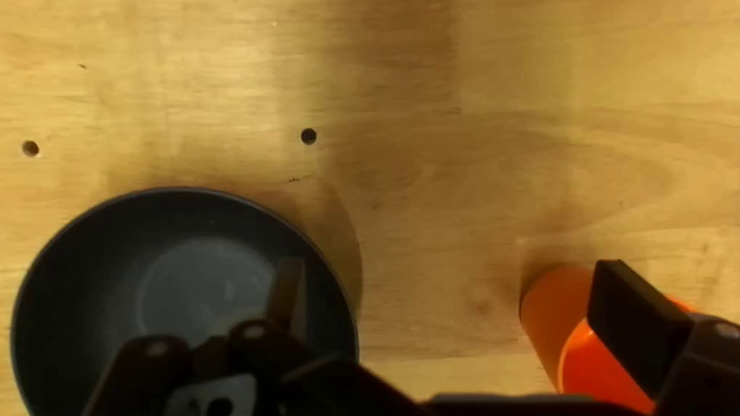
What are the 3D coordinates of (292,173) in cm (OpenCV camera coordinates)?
(-4.7, -2.0, 32.0)

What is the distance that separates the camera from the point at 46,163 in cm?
31.1

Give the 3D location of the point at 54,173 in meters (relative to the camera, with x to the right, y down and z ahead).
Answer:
(-0.188, -0.020, 0.313)

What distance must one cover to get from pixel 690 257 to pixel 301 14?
0.927 ft

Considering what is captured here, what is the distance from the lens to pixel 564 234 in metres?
0.337

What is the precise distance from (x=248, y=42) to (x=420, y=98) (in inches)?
4.10

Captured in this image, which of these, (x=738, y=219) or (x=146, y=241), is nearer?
(x=146, y=241)

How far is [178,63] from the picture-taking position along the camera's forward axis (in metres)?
0.306

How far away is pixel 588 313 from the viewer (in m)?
0.164

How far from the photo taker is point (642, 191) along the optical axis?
0.335 m

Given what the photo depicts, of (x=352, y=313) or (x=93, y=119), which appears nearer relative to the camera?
(x=352, y=313)

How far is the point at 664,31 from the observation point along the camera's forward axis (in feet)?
1.048

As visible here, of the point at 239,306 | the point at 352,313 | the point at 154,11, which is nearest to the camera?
the point at 352,313

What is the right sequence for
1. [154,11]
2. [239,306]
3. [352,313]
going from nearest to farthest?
[352,313] → [154,11] → [239,306]

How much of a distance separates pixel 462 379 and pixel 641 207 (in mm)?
156

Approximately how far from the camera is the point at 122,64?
304 millimetres

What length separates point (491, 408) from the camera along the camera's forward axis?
0.307 feet

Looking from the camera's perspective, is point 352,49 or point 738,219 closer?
point 352,49

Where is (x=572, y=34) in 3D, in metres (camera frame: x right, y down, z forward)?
(0.117, -0.100, 0.316)

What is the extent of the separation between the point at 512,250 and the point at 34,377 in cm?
28.0

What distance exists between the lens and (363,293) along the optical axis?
33.6 centimetres

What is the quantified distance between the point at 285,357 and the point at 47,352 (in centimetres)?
24.2

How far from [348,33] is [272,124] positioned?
0.068 metres
